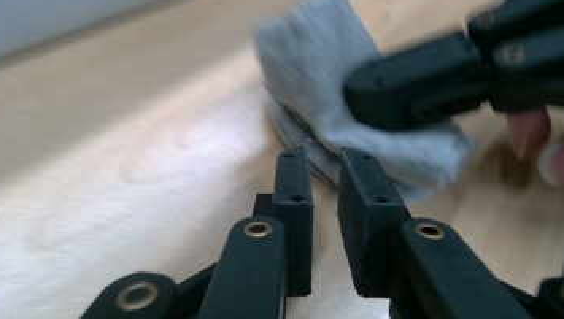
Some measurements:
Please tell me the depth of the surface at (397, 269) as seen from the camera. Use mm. 60
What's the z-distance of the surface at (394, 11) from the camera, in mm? 208
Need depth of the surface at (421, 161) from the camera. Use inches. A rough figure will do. 4
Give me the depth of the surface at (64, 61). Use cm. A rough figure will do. 13
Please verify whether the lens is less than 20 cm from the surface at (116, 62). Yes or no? yes
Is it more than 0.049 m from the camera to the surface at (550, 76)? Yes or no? yes
